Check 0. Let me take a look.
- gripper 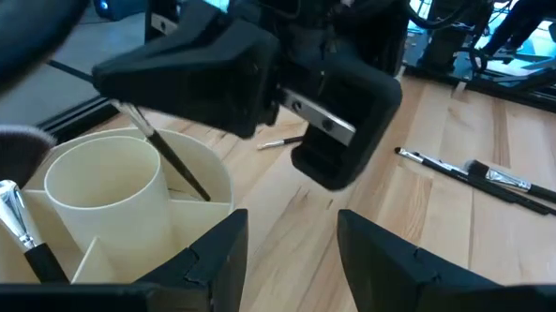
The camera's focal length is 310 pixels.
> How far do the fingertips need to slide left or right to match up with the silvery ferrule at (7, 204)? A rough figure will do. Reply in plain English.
17 cm left to line up with the silvery ferrule at (7, 204).
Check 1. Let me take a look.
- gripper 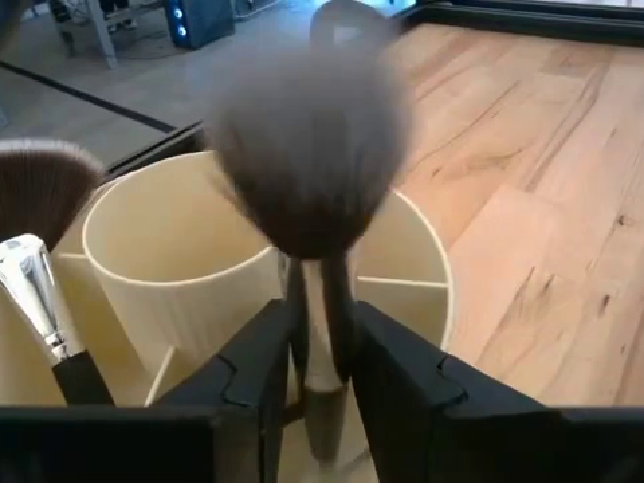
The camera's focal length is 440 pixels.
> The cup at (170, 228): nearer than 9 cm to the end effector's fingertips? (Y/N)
Y
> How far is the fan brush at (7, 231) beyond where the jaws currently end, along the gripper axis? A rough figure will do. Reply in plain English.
Around 5 cm to go.
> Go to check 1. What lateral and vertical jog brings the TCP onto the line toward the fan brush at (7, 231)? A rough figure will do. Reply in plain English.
The move is 11 cm left and 1 cm up.
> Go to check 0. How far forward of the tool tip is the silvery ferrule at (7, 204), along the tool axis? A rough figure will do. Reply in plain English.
7 cm along the approach axis.
